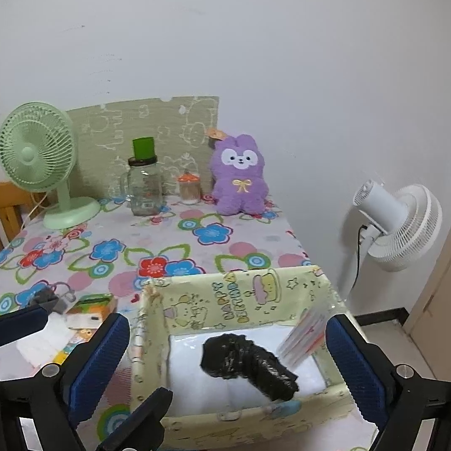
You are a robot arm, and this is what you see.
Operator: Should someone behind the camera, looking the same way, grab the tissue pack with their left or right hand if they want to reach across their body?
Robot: Right
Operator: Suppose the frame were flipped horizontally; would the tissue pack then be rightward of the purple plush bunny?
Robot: Yes
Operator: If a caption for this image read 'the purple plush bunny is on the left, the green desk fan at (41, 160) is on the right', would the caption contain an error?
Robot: Yes
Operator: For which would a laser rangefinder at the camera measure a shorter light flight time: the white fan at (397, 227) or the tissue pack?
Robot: The tissue pack
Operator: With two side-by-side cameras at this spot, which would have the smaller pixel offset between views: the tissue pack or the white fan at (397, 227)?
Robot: The white fan
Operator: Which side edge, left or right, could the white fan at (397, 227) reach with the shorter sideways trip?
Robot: Right
